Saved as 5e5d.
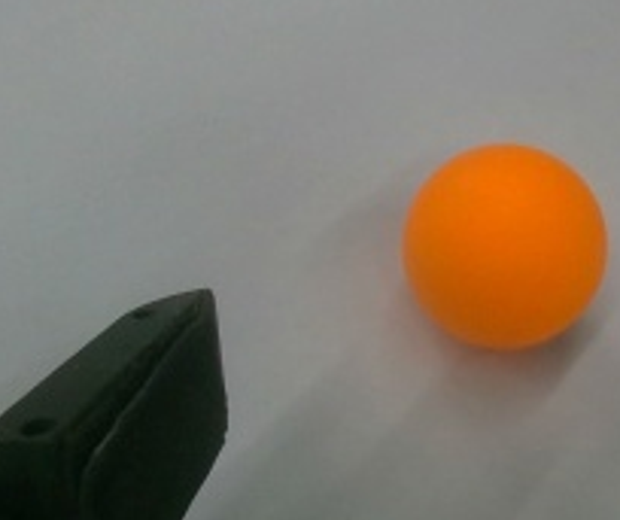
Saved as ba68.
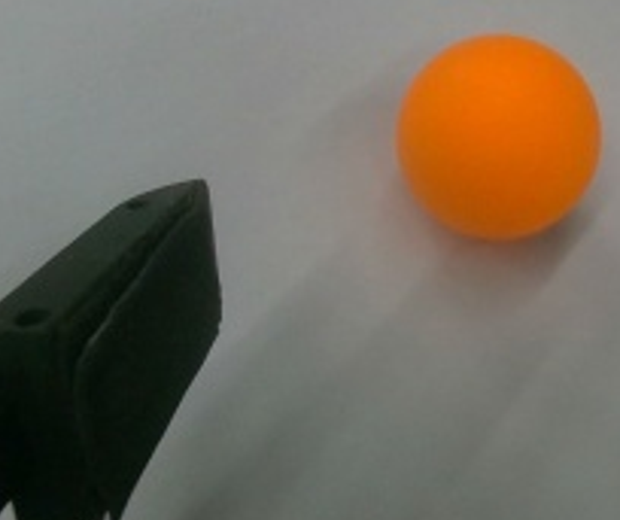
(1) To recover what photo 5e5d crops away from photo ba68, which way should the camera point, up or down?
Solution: Down
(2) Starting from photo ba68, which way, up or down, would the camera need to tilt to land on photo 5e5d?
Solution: Up
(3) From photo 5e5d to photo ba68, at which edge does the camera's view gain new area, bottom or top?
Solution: Bottom
